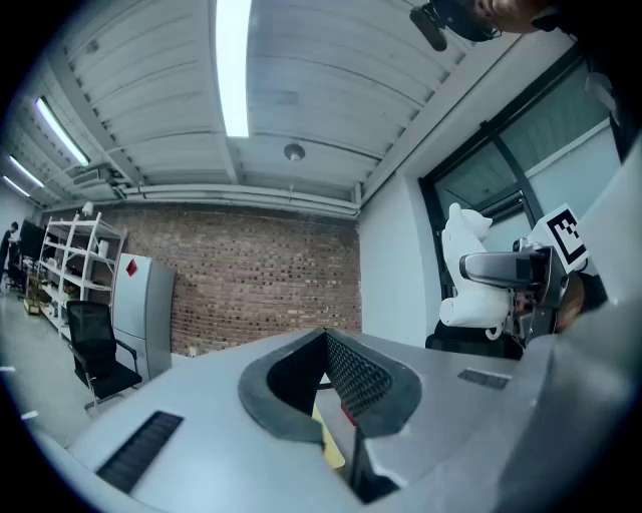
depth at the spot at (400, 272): 55.7 in
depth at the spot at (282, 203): 74.7 in
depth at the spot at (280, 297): 72.2 in
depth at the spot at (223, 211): 73.9 in
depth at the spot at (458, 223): 5.9 in
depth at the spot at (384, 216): 68.5 in
